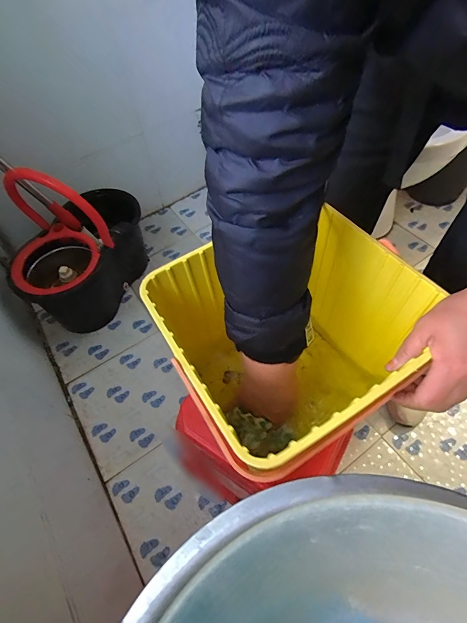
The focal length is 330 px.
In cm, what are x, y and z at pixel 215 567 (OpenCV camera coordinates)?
(-1.0, 14.5, 18.5)

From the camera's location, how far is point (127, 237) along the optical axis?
1.041 m

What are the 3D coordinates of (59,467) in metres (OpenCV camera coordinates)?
(-0.441, 0.395, 0.827)

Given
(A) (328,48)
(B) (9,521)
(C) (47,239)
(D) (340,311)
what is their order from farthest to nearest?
(C) (47,239) → (B) (9,521) → (D) (340,311) → (A) (328,48)

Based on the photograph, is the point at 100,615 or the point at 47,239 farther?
the point at 47,239

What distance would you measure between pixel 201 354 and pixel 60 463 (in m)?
0.589

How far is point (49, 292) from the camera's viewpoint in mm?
828

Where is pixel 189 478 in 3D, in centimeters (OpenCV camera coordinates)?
(-10.6, 40.0, 78.2)

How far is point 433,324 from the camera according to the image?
29.1cm

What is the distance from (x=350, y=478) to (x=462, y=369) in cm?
14.5

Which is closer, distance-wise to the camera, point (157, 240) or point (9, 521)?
point (9, 521)

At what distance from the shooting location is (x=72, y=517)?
30.35 inches

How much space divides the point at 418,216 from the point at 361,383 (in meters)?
0.985

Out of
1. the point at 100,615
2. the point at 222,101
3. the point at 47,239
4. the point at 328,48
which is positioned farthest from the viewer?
the point at 47,239

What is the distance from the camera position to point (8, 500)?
0.746 m

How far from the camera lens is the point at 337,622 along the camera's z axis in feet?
0.763

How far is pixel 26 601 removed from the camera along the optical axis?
2.091 ft

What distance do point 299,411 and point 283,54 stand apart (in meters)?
0.411

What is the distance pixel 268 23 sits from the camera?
16.2 centimetres

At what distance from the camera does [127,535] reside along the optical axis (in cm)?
71.8

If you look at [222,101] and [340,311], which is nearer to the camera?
[222,101]

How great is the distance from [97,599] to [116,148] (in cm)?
123.9

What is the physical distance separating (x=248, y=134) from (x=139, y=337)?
0.898m
